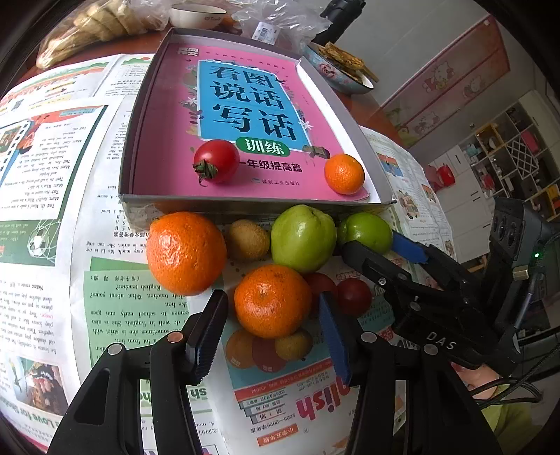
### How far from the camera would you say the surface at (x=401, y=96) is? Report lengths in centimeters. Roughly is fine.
123cm

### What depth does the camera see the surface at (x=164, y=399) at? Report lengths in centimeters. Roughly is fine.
4cm

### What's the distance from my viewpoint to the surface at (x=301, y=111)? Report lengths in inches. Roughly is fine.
9in

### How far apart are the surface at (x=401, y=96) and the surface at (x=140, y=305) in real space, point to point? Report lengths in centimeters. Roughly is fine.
196cm

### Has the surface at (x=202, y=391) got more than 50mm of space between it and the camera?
Yep

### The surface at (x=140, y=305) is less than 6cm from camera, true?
Nope

